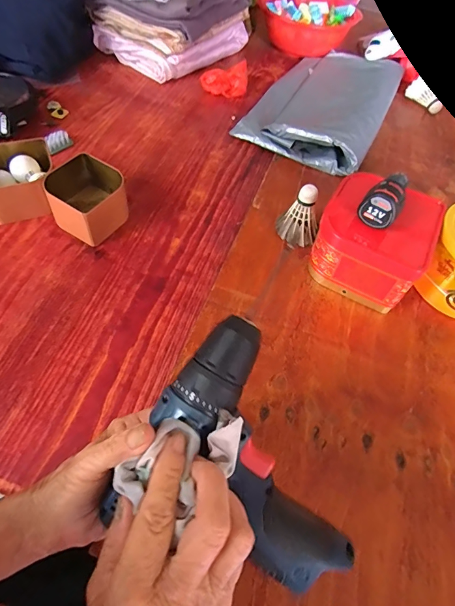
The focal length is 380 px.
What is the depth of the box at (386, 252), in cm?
50.7
